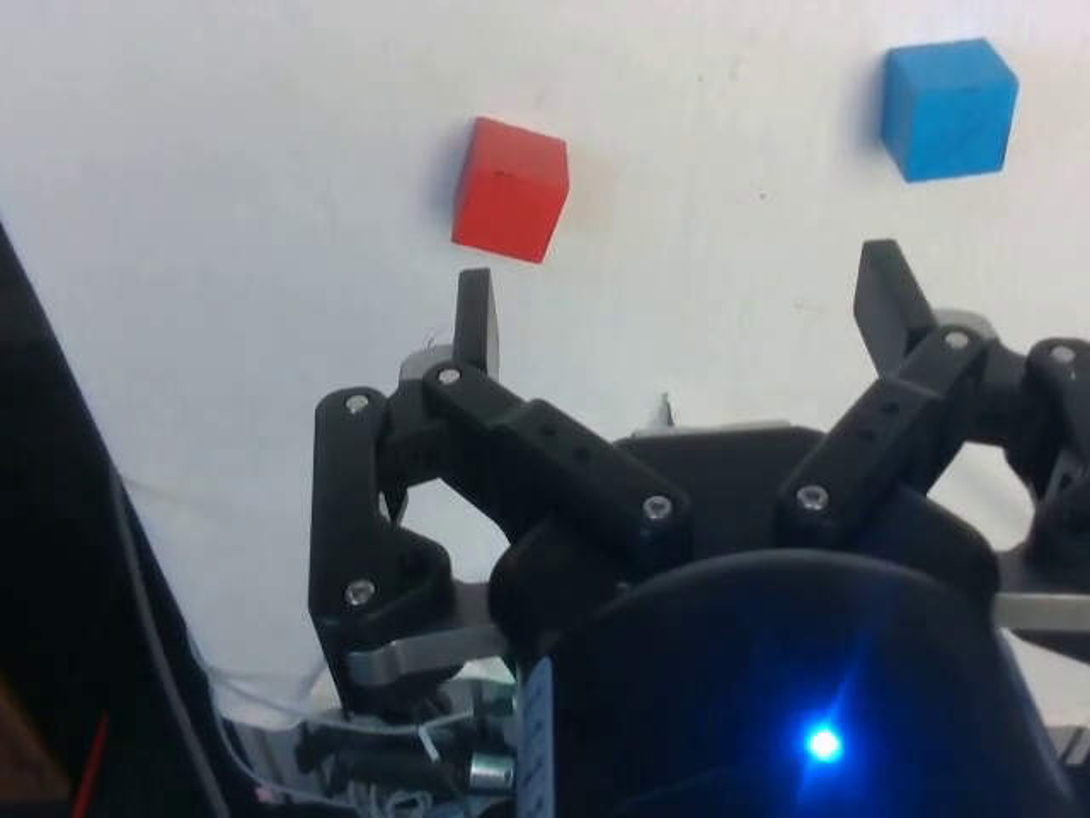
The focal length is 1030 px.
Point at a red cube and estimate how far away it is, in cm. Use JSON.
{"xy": [510, 190], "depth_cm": 52.0}
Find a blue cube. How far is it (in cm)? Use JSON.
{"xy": [949, 109], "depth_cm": 50.0}
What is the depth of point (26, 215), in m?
0.579
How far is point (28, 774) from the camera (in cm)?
152.7
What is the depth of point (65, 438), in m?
1.635
